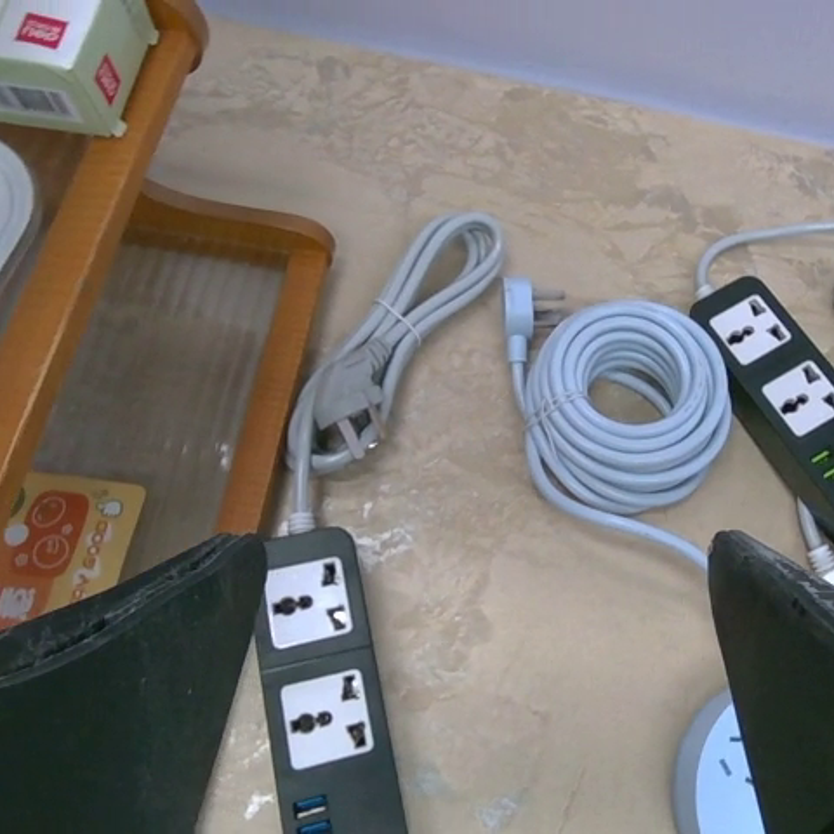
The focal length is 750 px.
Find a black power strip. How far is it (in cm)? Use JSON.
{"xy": [339, 794], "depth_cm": 30.2}
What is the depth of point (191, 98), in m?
0.473
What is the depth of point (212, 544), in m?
0.131
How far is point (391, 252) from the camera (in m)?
0.448
